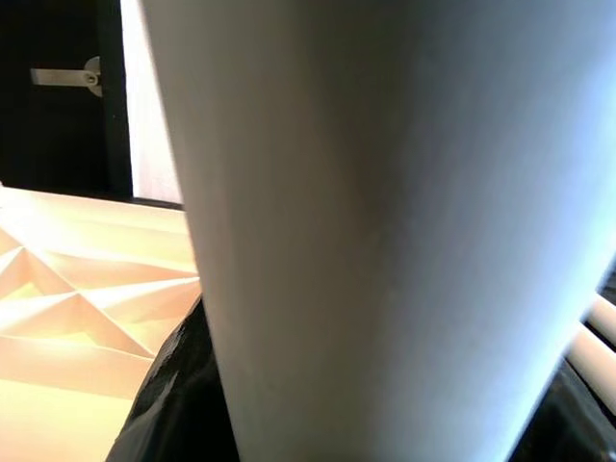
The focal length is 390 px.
1. how far is it the tube at (384, 220) to the point at (138, 110)
Report lengths in mm. No need to be exact.
585
2. What is the depth value of the point at (116, 46), in mm? No need to be exact.
509
3. From this vantage point, how far off is the point at (142, 168), in mm? No need to be exact.
573
